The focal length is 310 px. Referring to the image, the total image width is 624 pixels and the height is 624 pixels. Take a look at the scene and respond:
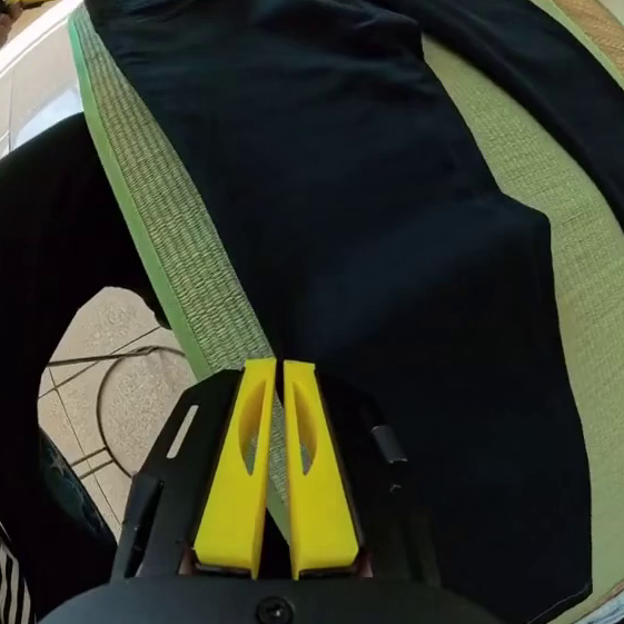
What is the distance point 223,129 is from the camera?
5.78 inches

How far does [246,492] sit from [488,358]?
0.435ft

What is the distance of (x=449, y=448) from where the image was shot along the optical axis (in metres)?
0.14

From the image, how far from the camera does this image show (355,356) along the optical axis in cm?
13.3

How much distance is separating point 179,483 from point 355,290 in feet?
0.34

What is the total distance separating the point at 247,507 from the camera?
0.06 meters

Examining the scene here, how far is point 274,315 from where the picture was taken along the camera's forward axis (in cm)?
13.7

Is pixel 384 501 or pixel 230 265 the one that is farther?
pixel 230 265

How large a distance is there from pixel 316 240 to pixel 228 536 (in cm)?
12.1

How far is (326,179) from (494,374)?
12.6 cm

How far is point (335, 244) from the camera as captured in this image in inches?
5.58

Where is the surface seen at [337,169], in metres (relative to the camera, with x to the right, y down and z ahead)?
(0.014, -0.071, 0.148)

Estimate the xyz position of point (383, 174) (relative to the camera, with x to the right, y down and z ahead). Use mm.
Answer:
(37, -72, 153)

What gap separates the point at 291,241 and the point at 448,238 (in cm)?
7.6

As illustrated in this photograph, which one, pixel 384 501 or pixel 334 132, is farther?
pixel 334 132

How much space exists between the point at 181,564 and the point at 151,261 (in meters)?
0.13

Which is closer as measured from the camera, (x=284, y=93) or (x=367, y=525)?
(x=367, y=525)

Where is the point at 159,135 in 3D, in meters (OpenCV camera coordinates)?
(-0.078, -0.100, 0.144)

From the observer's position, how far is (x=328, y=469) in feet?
0.23

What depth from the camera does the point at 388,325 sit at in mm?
135

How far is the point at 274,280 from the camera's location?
13.7cm
